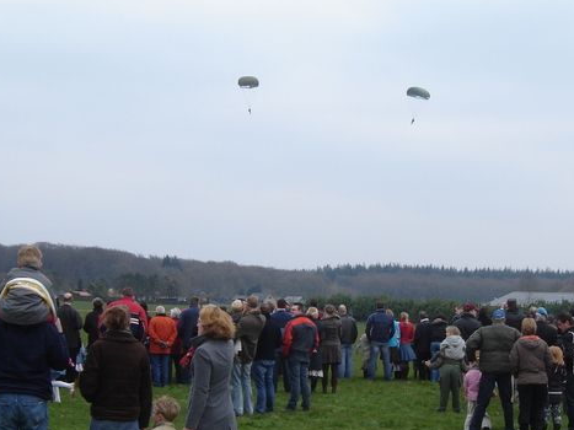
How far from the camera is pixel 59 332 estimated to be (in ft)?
23.6

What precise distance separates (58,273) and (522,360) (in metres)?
58.7

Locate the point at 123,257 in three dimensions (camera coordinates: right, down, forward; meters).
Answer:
(-13.41, 3.49, 79.94)

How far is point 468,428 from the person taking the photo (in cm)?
1337

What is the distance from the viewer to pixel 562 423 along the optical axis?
14.8m

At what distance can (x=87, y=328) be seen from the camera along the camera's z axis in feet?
56.6

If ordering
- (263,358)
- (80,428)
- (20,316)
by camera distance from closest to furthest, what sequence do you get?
(20,316), (80,428), (263,358)

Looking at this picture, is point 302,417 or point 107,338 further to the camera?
point 302,417

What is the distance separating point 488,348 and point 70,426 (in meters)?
5.66

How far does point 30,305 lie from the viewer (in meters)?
6.90

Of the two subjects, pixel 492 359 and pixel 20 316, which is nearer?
pixel 20 316

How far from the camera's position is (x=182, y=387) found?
17839 mm

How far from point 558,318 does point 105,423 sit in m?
9.11

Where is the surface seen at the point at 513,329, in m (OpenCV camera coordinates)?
(3.12, 1.59, 13.17)

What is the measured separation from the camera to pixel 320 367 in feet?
57.8

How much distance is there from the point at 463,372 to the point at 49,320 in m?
10.8

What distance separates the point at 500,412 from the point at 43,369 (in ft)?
34.4

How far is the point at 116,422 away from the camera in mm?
7202

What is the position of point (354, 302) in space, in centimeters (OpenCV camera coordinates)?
(410, 534, 5837)

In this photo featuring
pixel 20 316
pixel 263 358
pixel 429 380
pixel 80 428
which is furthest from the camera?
pixel 429 380

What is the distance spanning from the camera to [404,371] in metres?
22.0

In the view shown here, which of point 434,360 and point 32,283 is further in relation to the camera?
point 434,360

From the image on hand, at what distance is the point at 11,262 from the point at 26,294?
2174 inches
